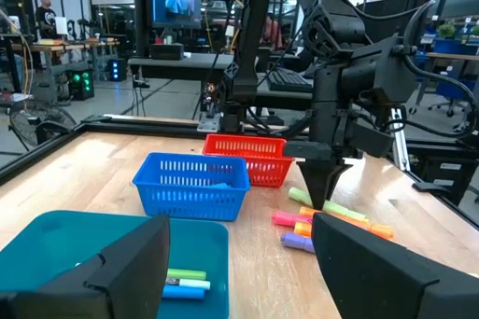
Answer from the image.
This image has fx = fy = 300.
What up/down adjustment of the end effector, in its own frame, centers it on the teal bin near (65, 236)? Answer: Down by 11.6 centimetres
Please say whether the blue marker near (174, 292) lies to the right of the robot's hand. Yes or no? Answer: No
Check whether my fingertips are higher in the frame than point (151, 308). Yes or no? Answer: Yes
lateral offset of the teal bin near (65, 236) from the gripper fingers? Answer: Left by 16.2 centimetres
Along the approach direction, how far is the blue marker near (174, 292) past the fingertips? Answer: 13.6 centimetres
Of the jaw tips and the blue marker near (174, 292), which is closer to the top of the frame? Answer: The jaw tips
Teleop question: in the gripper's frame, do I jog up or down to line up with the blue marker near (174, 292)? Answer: Down
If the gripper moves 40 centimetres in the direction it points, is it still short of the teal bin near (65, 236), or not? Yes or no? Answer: No
